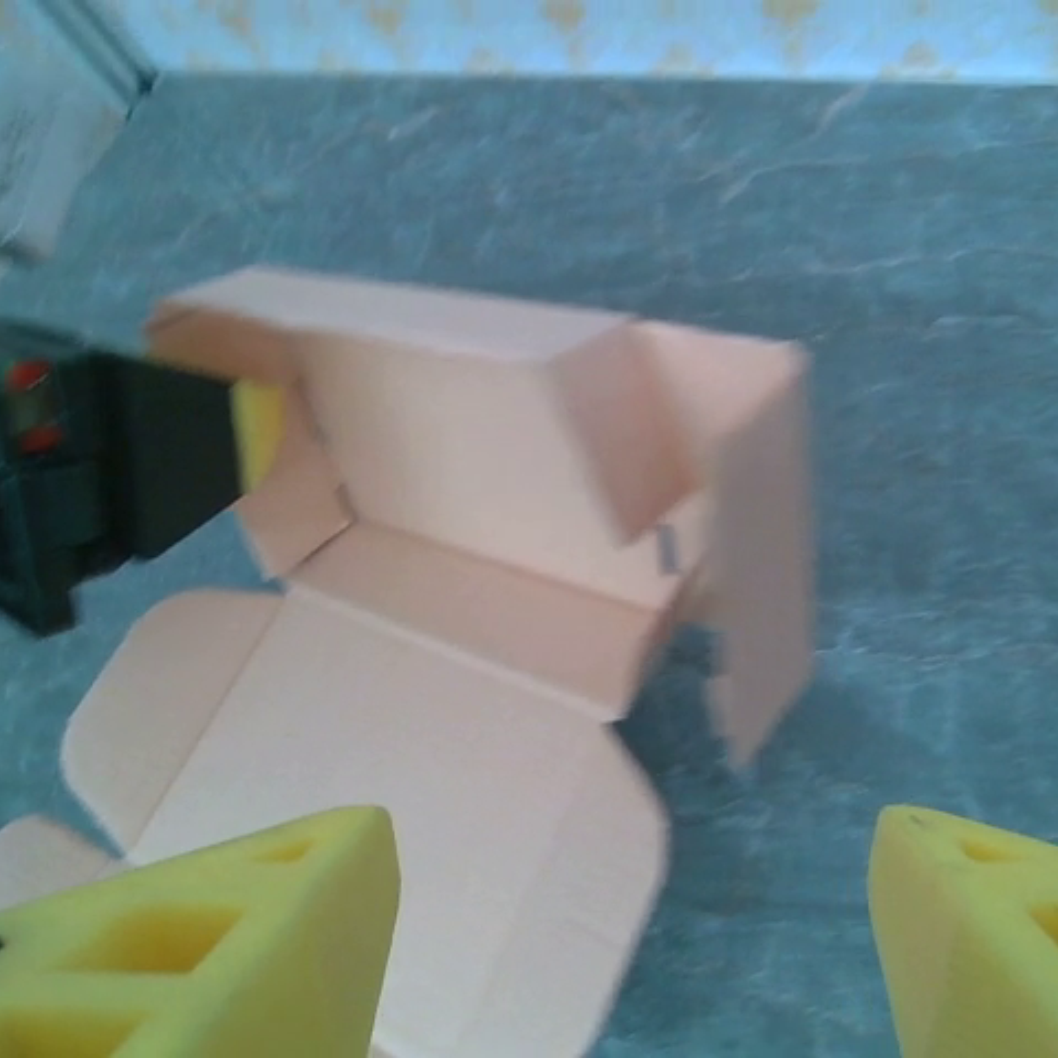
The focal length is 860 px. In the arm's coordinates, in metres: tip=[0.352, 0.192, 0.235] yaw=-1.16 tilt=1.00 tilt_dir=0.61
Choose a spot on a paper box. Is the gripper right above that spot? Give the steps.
Paper box: pixel (512, 486)
Spot straight below the gripper: (826, 953)
Error right in the image ≈ -0.066 m
Error up in the image ≈ 0.118 m
Image right, in the arm's axes = (cos(yaw), sin(yaw)) = (cos(-1.16), sin(-1.16)) = (0.399, -0.917)
Image up, in the arm's axes = (-sin(yaw), cos(yaw)) = (0.917, 0.399)
Move = error right × image right + error up × image up = -0.066 × (0.399, -0.917) + 0.118 × (0.917, 0.399) = (0.082, 0.108) m
New position = tip + move = (0.352, 0.192) + (0.082, 0.108) = (0.434, 0.300) m
Length of the move = √(0.082² + 0.108²) = 0.136 m
Lined up (within 0.02 m)? 0.136 ≥ 0.02, so no
